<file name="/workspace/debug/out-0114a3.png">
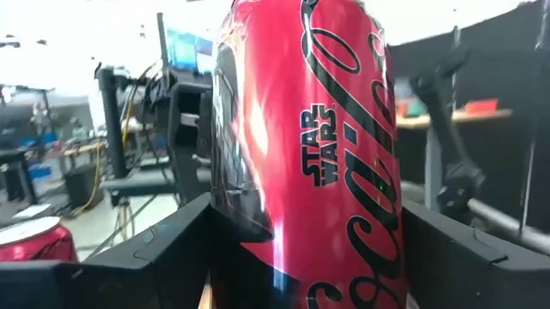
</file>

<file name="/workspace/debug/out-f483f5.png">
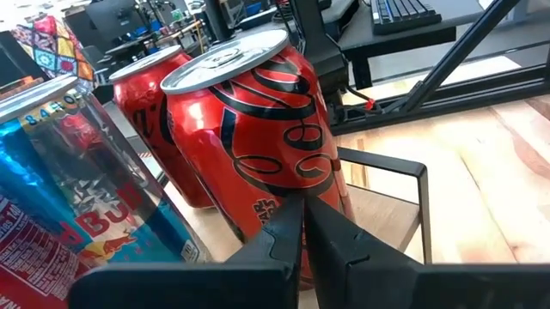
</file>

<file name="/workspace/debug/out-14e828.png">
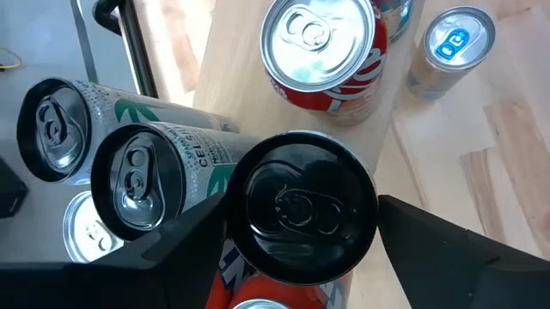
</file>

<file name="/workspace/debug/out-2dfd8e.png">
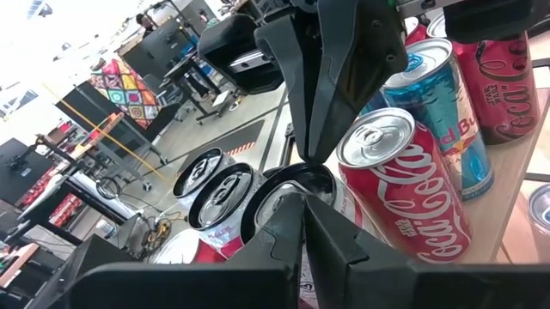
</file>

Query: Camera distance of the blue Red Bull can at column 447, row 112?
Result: Approximately 0.19 m.
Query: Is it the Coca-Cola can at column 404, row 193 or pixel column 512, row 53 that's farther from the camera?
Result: Pixel column 512, row 53.
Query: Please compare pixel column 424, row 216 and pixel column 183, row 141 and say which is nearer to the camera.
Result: Pixel column 424, row 216.
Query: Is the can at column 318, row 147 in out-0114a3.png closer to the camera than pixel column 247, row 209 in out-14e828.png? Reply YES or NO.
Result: YES.
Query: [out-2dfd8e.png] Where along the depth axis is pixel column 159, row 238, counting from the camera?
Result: Approximately 2.66 m.
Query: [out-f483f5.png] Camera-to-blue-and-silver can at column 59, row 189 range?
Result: Approximately 0.11 m.
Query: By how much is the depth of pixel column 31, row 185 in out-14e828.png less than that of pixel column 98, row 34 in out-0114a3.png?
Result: 2.03 m.
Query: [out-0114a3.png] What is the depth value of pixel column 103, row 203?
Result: Approximately 3.74 m.
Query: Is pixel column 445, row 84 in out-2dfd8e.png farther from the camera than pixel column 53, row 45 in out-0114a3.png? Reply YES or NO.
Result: NO.
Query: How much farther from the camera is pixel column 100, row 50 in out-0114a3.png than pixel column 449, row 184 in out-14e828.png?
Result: 3.63 m.
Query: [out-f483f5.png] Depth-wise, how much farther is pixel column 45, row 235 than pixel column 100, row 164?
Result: Approximately 0.03 m.
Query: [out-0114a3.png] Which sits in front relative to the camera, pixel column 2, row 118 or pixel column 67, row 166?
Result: Pixel column 2, row 118.
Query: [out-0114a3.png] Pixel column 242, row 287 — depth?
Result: Approximately 0.07 m.
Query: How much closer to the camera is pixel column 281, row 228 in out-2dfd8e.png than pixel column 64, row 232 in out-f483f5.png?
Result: 0.05 m.
